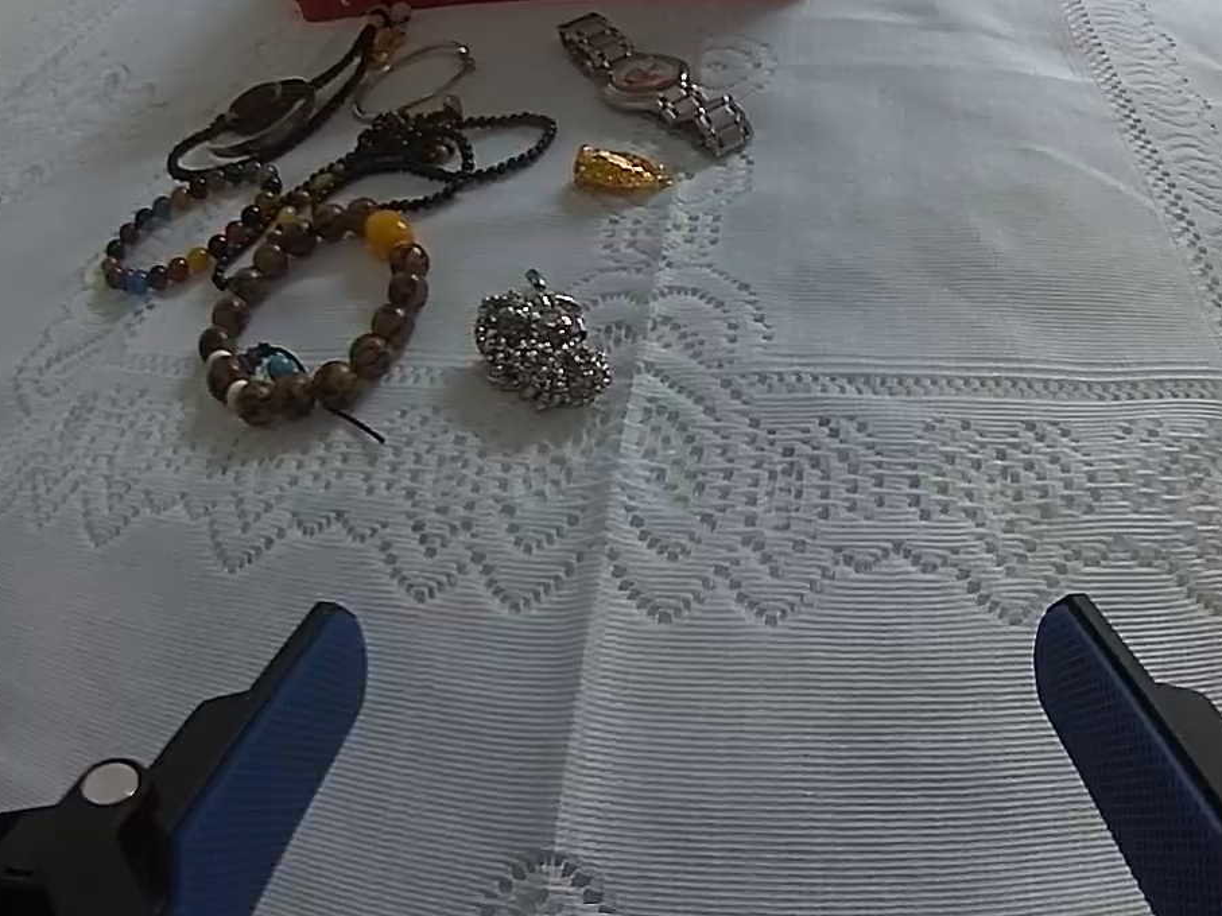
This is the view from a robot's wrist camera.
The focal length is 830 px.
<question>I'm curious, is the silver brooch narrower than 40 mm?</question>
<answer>yes</answer>
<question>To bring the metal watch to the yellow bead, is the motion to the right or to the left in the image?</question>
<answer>left</answer>
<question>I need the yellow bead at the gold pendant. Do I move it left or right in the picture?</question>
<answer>right</answer>
